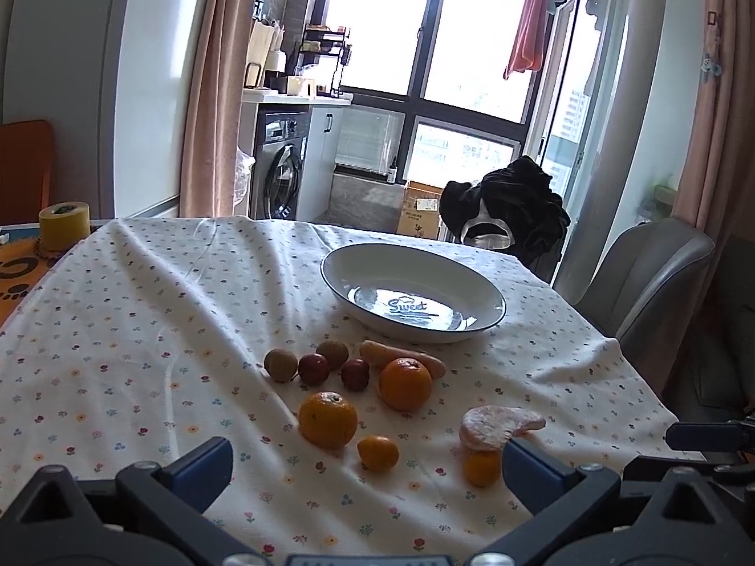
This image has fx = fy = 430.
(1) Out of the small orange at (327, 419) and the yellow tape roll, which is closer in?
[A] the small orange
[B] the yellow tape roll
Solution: [A]
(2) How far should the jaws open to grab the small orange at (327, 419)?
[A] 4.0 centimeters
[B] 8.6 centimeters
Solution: [A]
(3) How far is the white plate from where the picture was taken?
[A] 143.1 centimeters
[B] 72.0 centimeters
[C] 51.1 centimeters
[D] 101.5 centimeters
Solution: [C]
